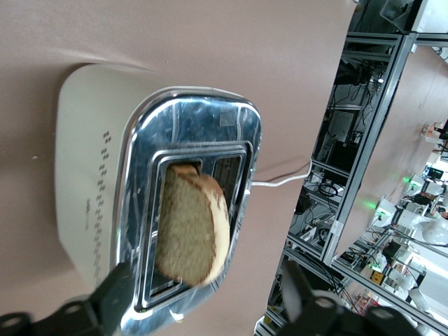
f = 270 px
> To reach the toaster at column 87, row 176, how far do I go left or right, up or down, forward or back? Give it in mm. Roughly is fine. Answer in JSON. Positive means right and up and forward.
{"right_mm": -106, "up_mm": 46, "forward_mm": 72}
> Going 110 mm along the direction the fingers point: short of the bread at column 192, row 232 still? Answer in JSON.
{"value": false}
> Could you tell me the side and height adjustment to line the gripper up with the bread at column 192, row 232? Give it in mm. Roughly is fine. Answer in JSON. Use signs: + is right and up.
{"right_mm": -15, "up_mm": 3}
